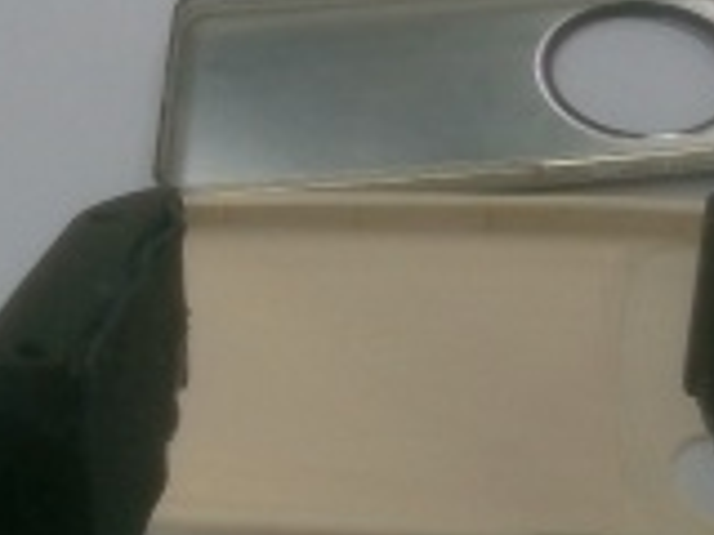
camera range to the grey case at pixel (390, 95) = 10.3 in
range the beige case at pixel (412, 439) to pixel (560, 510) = 1.3 in
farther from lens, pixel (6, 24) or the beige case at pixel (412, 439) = pixel (6, 24)
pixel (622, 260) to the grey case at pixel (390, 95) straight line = 3.1 in
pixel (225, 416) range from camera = 8.3 in
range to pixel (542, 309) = 8.6 in
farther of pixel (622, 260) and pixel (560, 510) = pixel (622, 260)
